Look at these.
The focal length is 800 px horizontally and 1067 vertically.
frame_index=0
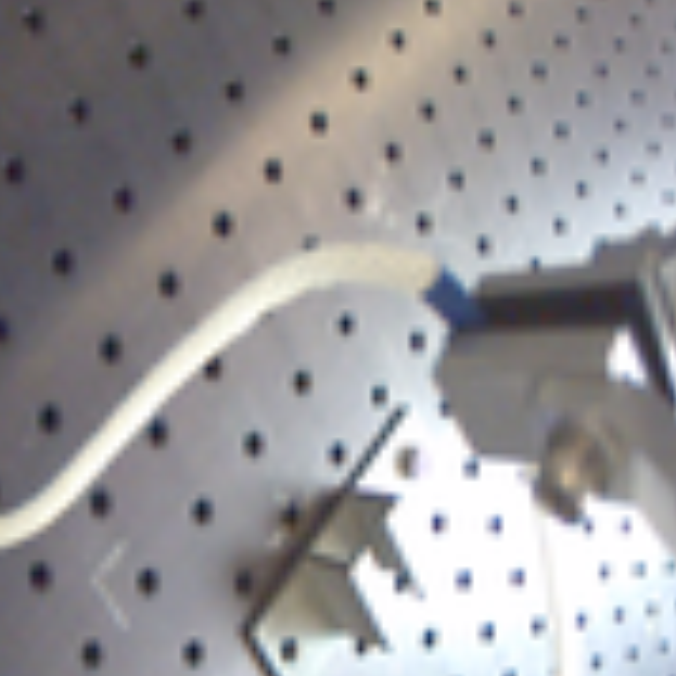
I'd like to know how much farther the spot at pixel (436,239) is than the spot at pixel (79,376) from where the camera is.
8.8 cm
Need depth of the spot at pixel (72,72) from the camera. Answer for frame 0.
22.9 cm
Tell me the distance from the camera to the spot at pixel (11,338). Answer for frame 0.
21.7 cm
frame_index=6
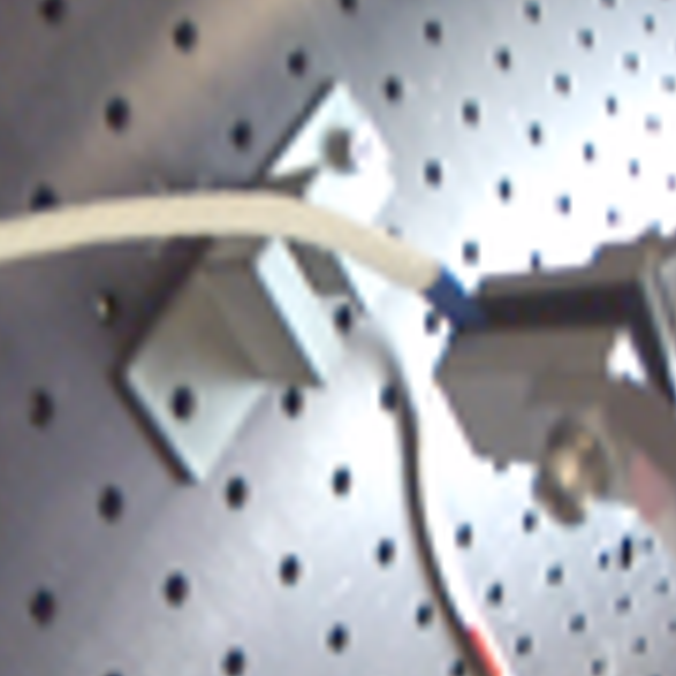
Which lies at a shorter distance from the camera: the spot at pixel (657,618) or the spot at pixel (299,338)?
the spot at pixel (299,338)
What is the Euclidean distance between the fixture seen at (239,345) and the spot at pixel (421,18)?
10.2 cm
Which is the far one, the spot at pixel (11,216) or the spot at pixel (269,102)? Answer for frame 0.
the spot at pixel (269,102)
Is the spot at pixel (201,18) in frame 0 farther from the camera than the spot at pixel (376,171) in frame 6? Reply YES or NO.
YES
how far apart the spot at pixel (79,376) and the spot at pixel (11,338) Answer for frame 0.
2.2 cm
